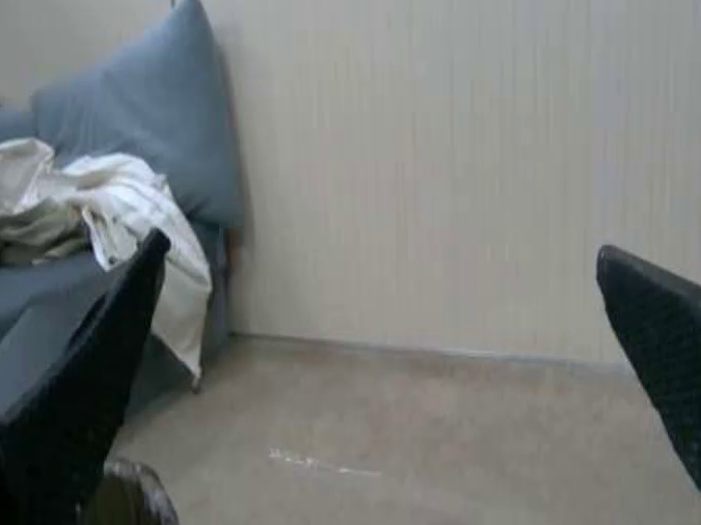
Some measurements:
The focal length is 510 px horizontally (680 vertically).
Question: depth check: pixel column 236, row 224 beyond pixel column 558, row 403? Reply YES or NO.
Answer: YES

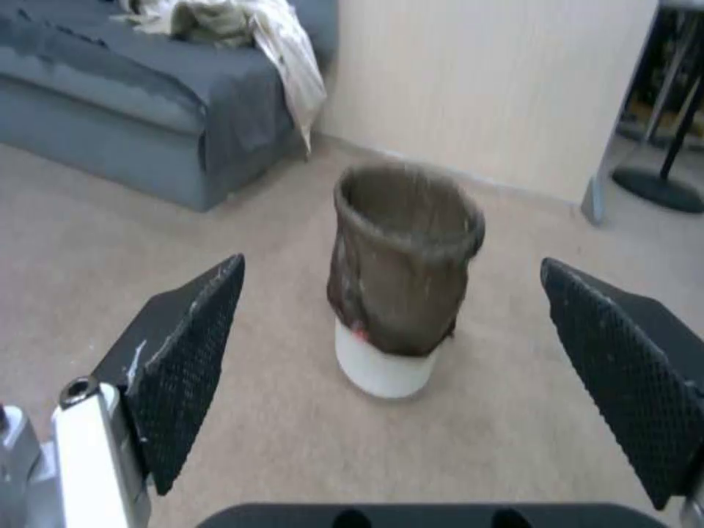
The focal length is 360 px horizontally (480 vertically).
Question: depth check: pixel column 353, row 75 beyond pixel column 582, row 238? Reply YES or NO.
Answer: YES

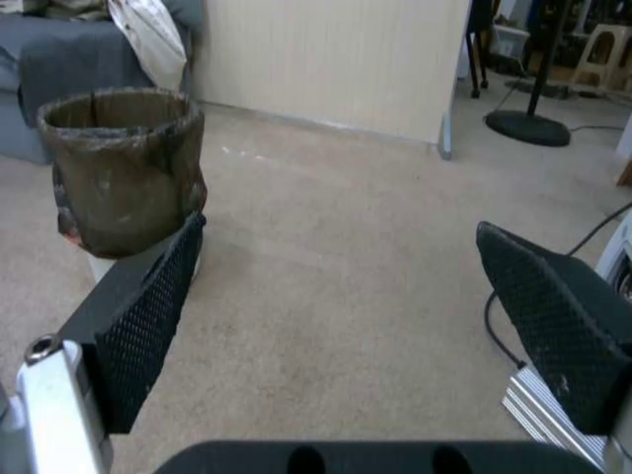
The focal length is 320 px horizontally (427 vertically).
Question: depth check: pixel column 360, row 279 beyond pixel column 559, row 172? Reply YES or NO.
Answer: NO

